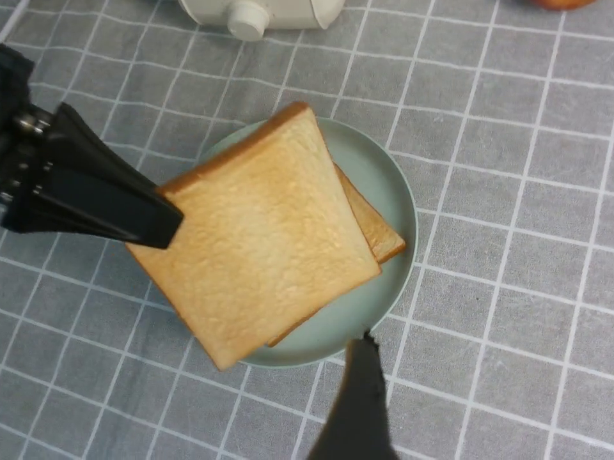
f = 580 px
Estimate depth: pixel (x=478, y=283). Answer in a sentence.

The camera is 384 mm from pixel (x=478, y=283).

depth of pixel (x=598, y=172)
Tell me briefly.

392 mm, roughly.

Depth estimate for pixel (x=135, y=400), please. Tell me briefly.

410 mm, roughly.

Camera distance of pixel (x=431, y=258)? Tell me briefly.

About 397 mm.

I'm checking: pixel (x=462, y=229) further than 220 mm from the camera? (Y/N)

Y.

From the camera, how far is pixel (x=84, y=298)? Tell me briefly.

447 mm or so.

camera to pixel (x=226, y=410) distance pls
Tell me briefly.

Close to 393 mm.

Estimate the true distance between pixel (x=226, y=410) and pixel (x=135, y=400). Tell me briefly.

Just about 70 mm.

